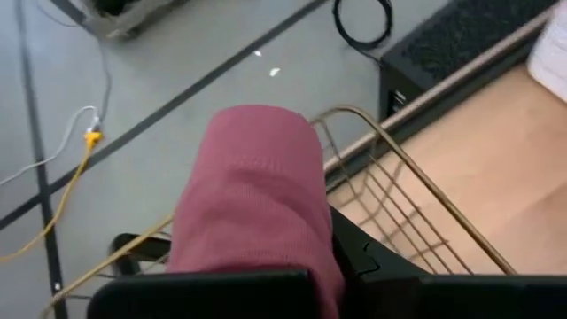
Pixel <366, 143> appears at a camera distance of 11.5 inches.
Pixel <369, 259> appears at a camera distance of 2.5 inches.
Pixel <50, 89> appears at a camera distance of 78.5 inches.
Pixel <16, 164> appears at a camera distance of 71.2 inches.
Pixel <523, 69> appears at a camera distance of 11.5 inches.
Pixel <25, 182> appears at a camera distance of 67.6 inches.
